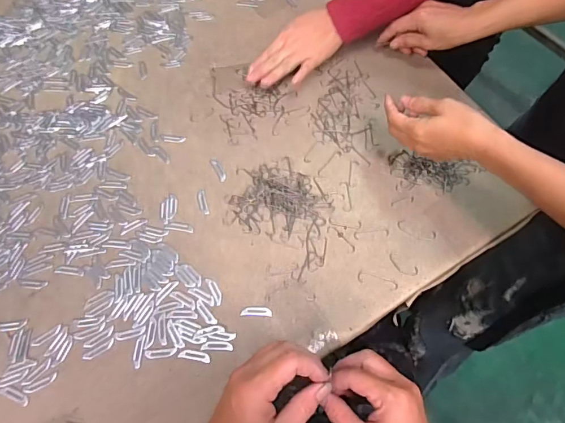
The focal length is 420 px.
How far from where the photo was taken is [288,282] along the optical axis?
0.503m

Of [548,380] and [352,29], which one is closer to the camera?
[352,29]

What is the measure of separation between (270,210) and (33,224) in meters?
0.299

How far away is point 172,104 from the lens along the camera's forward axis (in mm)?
613

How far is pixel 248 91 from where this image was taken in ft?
2.040

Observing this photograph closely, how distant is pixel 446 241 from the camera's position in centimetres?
53.2

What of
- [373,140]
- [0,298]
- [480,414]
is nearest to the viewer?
[0,298]

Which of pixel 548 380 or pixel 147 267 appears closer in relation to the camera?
pixel 147 267

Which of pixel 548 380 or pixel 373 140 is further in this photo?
pixel 548 380

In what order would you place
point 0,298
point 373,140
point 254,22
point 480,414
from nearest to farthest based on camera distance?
point 0,298 → point 373,140 → point 254,22 → point 480,414

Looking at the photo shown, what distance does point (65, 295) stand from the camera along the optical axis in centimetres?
48.9

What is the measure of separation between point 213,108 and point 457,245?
382 millimetres

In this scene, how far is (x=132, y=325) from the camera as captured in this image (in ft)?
1.572

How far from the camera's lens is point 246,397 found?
32.7cm

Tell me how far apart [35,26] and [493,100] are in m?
1.481

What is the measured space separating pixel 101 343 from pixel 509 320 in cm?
57.8

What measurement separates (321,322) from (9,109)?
1.741ft

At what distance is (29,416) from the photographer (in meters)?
0.436

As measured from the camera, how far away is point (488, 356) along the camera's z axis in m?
1.239

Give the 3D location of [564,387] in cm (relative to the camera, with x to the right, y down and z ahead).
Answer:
(80.8, 50.6, 121.9)

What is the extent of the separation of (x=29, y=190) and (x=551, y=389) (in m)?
1.399

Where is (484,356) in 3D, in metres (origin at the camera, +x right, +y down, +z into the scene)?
(0.589, 0.424, 1.236)

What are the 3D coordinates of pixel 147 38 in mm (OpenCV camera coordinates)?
(-215, -275, 669)
